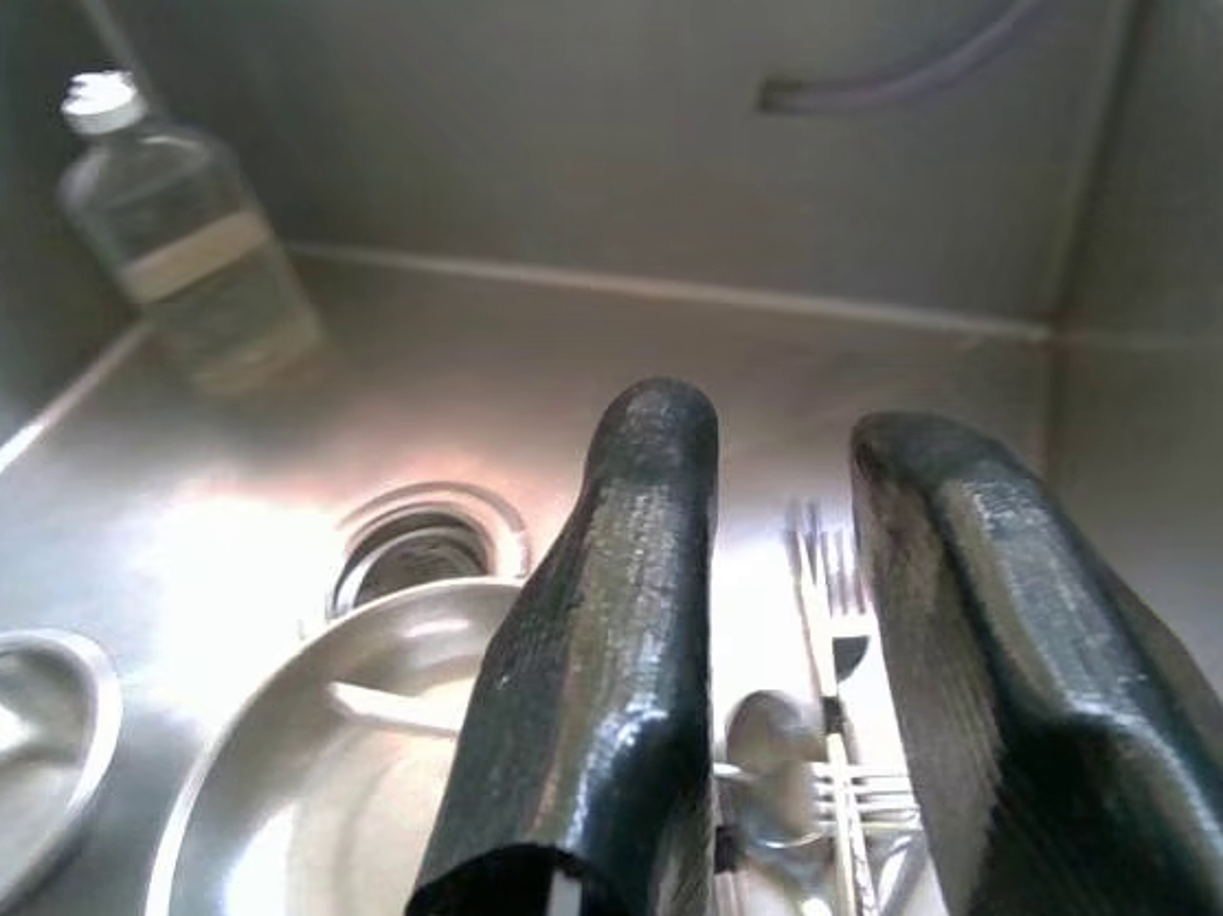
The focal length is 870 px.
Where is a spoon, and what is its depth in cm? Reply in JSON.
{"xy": [769, 750], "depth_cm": 31.7}
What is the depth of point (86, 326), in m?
0.508
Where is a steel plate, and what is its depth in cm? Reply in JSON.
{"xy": [334, 807], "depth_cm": 32.0}
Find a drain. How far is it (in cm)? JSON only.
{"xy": [422, 543], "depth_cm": 41.7}
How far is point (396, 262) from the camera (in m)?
0.558
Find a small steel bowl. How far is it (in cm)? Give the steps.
Position in the image: (14, 725)
Edge pixels: (40, 631), (40, 877)
Apparent size = 877 - 631 = 246 px
Physical size ~ 9.3 cm
Depth = focal length * physical size / apparent size = 870 * 9.3 / 246 = 32.9 cm
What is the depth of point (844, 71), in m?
0.371
